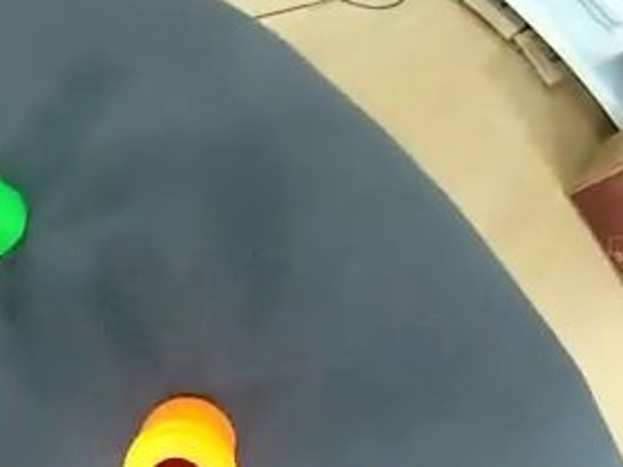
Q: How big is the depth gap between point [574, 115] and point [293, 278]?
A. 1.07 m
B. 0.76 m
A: A
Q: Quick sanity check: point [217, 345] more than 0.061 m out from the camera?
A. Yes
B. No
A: A
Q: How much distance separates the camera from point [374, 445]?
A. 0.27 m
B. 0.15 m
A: B
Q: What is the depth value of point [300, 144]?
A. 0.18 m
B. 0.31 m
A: A
